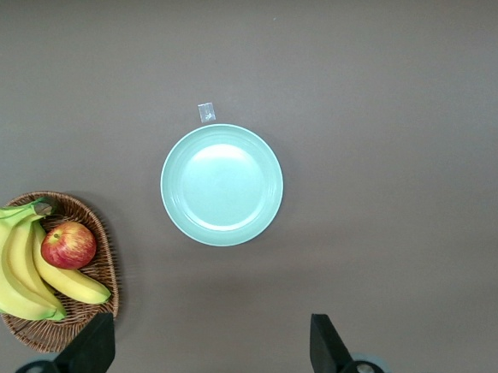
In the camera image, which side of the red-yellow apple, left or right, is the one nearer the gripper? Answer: Right
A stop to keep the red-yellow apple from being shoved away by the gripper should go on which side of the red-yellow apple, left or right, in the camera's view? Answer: Left
